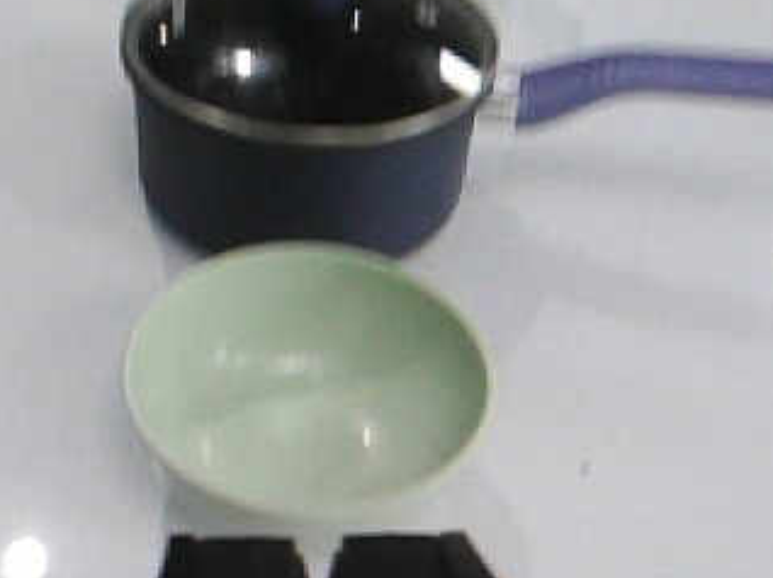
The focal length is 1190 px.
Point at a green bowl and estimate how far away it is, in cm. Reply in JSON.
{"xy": [307, 384], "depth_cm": 50.5}
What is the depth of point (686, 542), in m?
0.460
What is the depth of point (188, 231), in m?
0.560
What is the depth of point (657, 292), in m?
0.561
